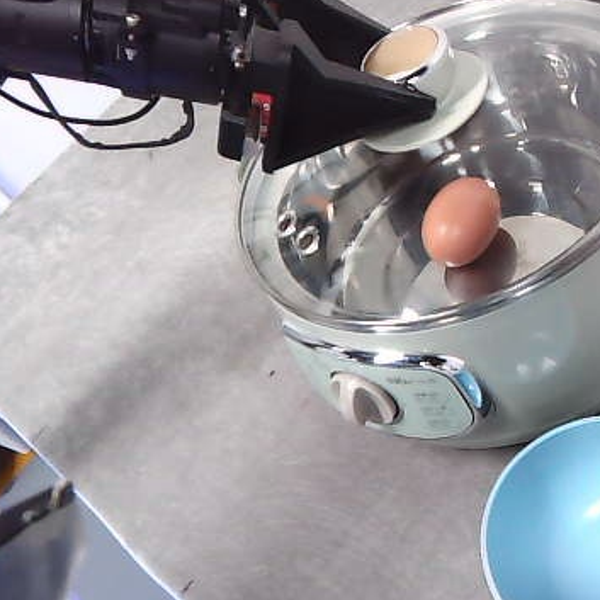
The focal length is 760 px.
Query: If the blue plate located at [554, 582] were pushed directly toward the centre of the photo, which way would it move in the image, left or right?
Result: Left
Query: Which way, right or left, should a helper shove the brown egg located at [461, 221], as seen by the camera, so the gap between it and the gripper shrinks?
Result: Left
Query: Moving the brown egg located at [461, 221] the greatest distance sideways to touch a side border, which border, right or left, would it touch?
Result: Left
